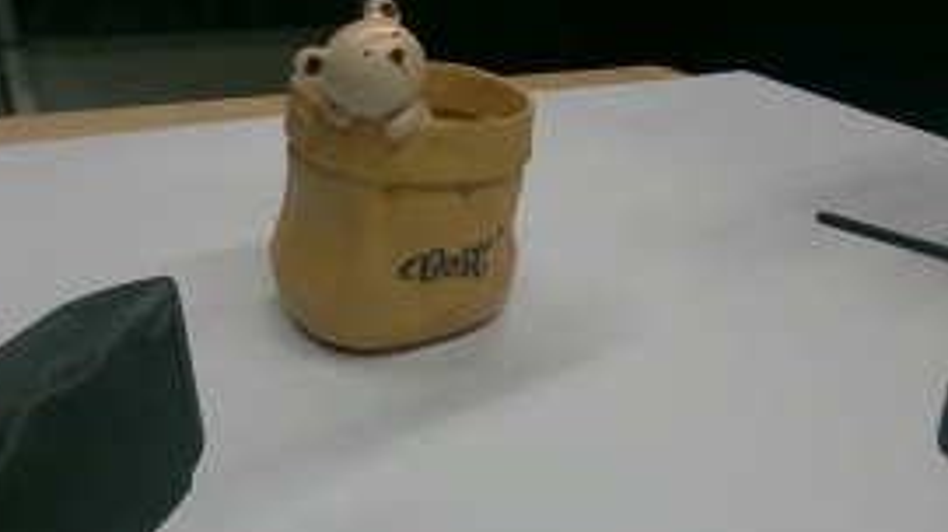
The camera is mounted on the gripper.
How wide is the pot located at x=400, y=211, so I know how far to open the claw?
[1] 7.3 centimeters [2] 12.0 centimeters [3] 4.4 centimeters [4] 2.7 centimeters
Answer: 1
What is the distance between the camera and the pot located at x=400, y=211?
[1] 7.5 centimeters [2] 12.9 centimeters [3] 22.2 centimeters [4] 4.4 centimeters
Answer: 3
